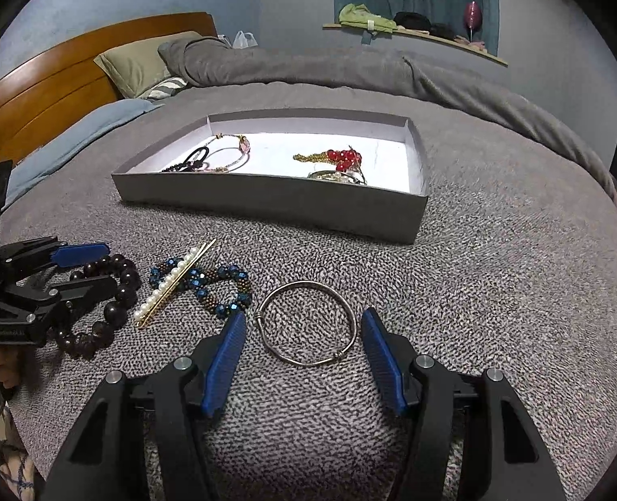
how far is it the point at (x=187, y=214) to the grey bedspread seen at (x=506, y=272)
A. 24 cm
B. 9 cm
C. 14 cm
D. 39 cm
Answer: A. 24 cm
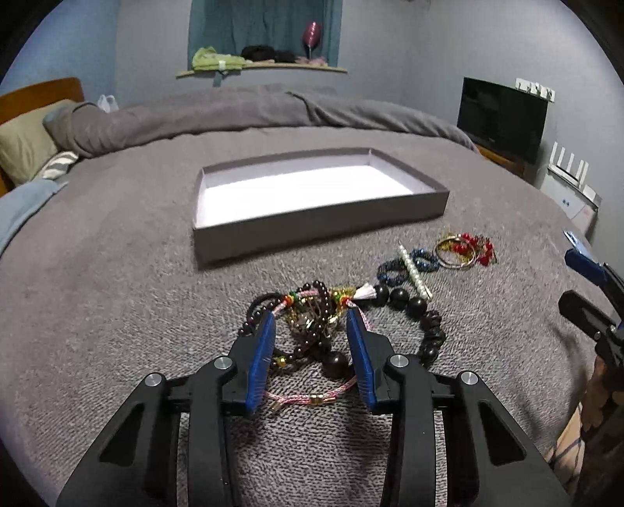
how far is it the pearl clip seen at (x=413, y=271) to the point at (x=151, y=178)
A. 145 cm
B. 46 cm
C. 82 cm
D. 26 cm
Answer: B. 46 cm
